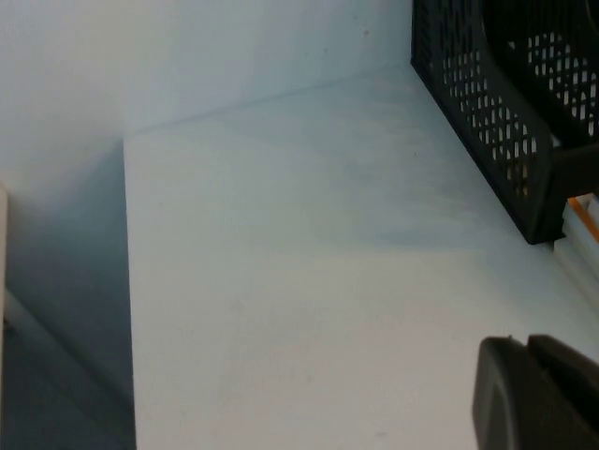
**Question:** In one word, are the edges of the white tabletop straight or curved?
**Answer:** Straight

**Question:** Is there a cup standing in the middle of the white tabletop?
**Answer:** No, that area is empty.

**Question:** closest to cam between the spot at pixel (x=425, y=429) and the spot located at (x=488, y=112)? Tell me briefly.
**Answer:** Looks like the spot at pixel (x=425, y=429).

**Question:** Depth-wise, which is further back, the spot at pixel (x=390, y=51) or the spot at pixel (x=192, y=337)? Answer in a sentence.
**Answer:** The farther one is the spot at pixel (x=390, y=51).

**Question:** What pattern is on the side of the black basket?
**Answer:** Its side has rows of small holes.

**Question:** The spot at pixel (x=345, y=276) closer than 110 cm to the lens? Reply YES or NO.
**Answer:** YES

